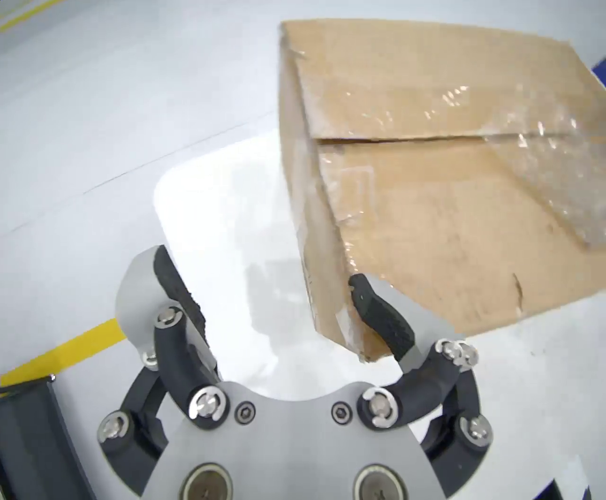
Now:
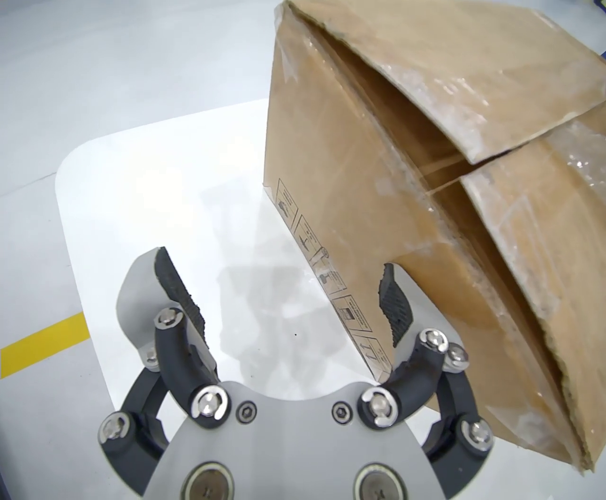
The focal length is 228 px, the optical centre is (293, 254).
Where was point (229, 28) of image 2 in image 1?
[251, 26]
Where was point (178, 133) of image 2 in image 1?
[242, 155]
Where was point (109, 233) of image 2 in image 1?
[201, 241]
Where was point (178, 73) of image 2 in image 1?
[207, 78]
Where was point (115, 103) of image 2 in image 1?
[153, 113]
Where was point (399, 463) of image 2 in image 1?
on the gripper
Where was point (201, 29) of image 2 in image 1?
[224, 31]
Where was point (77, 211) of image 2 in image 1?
[174, 225]
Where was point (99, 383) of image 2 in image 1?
hidden
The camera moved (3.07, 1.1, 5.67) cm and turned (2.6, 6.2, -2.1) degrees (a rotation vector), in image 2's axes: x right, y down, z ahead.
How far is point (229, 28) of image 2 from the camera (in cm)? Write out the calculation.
In image 1: (251, 26)
Lens distortion: too large to triangulate
Estimated depth ≈ 121.1 cm
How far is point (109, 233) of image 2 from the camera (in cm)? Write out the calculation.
In image 1: (201, 241)
Lens distortion: too large to triangulate
Estimated depth ≈ 20.6 cm
